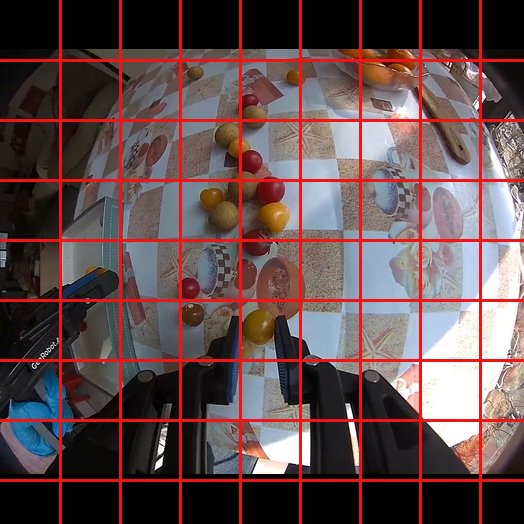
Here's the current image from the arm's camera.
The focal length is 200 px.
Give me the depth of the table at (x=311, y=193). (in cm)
Maybe 15.3 cm.
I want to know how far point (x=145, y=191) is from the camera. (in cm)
Looks like 21.2 cm.
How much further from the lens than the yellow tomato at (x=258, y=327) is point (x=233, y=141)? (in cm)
4.1 cm more distance.
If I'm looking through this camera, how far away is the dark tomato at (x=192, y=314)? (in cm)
Approximately 16.8 cm.
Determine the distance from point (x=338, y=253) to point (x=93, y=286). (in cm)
20.2 cm or so.
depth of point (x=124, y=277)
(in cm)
Somewhere near 22.2 cm.
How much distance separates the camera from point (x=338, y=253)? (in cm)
Maybe 14.7 cm.
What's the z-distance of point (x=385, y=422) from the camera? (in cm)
I'd say 4.0 cm.
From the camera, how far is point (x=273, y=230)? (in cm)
I'd estimate 15.0 cm.
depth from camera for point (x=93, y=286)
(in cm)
Close to 12.7 cm.
